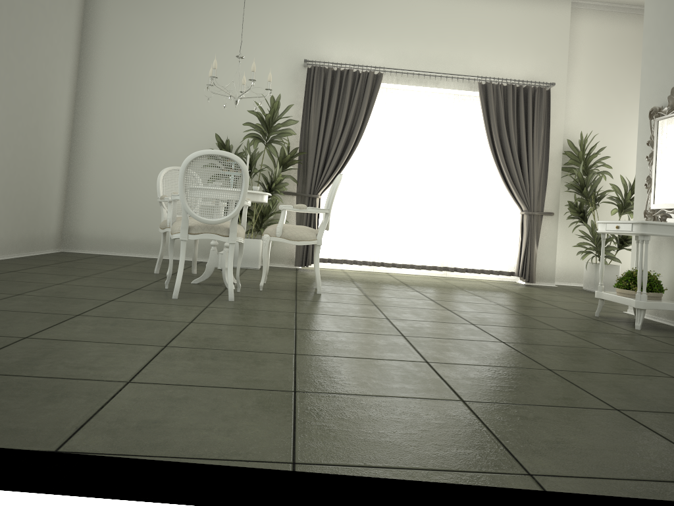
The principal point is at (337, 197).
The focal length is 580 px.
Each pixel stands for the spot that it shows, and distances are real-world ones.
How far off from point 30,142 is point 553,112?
6437 millimetres

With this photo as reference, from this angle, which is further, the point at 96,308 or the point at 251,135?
the point at 251,135

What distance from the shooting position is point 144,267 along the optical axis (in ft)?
19.9

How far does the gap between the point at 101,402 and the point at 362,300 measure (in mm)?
3126

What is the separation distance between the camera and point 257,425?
1.71m

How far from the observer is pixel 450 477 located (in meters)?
1.46

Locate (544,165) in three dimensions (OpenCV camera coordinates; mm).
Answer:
(2714, -431, 7596)

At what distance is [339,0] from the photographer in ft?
25.2

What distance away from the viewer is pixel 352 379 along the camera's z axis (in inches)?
90.5

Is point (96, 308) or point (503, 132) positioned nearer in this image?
point (96, 308)

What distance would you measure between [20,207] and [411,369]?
5193 millimetres

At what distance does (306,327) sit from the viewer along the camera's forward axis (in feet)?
11.1

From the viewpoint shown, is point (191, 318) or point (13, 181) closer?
point (191, 318)

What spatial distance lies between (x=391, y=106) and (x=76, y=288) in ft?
15.3

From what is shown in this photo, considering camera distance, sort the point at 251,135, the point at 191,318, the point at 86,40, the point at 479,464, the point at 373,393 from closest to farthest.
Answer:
the point at 479,464, the point at 373,393, the point at 191,318, the point at 251,135, the point at 86,40

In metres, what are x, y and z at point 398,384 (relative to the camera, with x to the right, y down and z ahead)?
(0.24, 0.73, 2.28)

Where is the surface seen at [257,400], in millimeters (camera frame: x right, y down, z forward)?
(-268, 679, 1946)

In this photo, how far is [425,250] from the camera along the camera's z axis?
7604 millimetres

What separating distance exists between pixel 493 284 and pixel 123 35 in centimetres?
567

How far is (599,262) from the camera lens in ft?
26.5

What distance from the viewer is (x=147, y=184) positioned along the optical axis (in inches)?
292

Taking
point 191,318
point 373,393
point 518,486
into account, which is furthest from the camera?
point 191,318

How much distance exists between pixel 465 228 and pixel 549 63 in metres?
2.53
